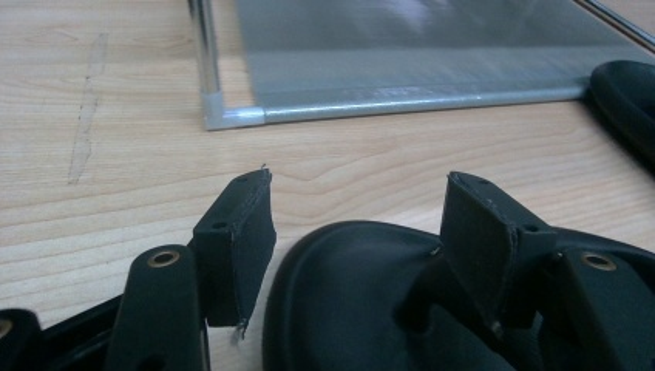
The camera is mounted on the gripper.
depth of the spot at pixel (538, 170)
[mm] 225
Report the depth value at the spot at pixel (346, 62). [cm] 26.9
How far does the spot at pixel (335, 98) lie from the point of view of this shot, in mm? 235
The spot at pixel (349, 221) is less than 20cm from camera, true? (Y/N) Y
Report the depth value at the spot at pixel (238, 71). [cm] 24.6
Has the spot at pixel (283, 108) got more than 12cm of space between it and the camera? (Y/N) Y
